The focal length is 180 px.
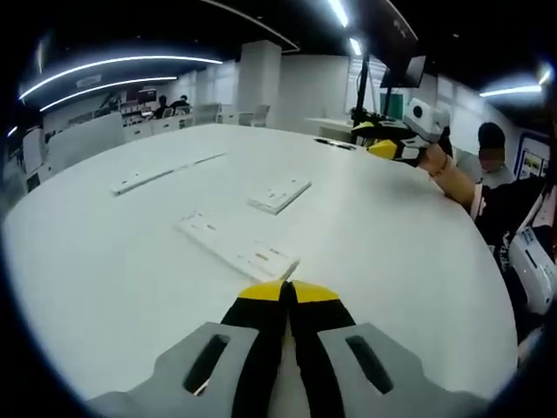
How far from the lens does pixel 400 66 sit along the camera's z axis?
66.9cm

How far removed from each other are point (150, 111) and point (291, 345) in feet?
16.336

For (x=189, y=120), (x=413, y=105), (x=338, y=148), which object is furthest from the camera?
(x=189, y=120)

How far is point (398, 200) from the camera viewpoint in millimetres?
263

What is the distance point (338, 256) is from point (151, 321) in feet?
0.507

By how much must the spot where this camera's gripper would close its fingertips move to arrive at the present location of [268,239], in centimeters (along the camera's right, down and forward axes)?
(-1.3, -1.9, 4.0)

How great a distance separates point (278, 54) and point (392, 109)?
12.359 ft

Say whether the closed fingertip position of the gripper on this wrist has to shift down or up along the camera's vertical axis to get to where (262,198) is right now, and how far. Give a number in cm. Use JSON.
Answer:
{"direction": "up", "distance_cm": 5.7}

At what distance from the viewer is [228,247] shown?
0.149 metres

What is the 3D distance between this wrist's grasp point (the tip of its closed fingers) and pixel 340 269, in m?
0.049

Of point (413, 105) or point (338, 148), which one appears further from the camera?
point (338, 148)

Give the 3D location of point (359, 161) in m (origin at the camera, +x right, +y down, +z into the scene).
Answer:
(0.196, -0.113, 0.448)

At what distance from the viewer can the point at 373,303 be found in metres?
0.107

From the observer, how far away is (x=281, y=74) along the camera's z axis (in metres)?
4.038

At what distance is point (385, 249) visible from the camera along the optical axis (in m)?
0.159

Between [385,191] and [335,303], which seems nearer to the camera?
[335,303]

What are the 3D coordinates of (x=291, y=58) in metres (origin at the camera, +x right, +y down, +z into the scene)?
(0.171, -3.896, 3.769)

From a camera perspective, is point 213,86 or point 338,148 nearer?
point 338,148

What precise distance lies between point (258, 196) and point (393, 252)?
0.170m

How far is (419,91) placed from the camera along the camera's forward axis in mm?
2807

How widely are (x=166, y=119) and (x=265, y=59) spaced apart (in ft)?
8.815

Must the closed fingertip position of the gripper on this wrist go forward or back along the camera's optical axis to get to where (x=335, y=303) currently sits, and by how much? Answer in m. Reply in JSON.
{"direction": "back", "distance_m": 0.042}

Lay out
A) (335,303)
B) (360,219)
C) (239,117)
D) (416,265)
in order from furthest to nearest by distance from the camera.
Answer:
1. (239,117)
2. (360,219)
3. (416,265)
4. (335,303)

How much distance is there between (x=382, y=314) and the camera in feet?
0.321

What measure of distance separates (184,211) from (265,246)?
0.358 ft

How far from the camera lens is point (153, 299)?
0.091m

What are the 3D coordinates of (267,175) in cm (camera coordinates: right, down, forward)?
(-3.0, -4.8, 29.9)
